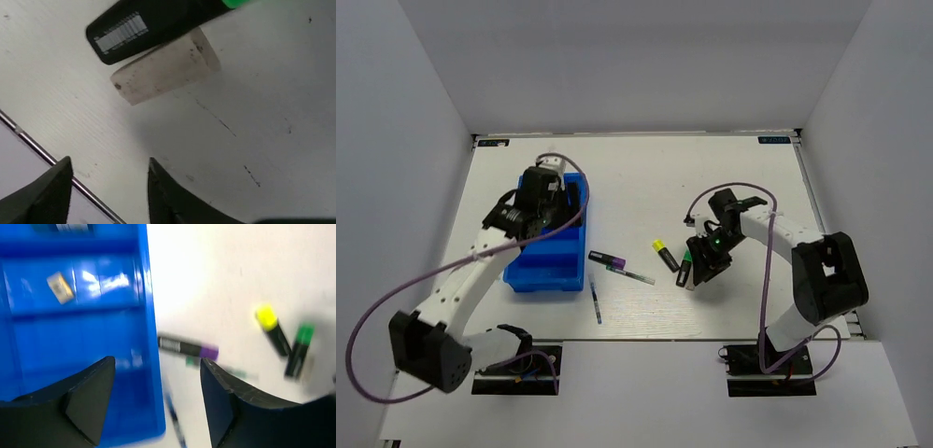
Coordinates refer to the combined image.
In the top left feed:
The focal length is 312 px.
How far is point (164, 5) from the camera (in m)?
0.124
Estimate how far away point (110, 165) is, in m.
0.241
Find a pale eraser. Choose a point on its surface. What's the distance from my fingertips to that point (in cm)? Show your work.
Where the fingertips would meet: at (109, 163), depth: about 14.9 cm
Pale eraser: at (166, 68), depth: about 14.6 cm
Ahead = object depth - fingertip depth = 14.6 - 14.9 = -0.3 cm
Right of the fingertips: about 2.7 cm
Down from the fingertips: about -4.5 cm
Total distance = sqrt(ahead^2 + right^2 + down^2) = sqrt((-0.3)^2 + 2.7^2 + (-4.5)^2) = 5.3 cm
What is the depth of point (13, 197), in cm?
9.6
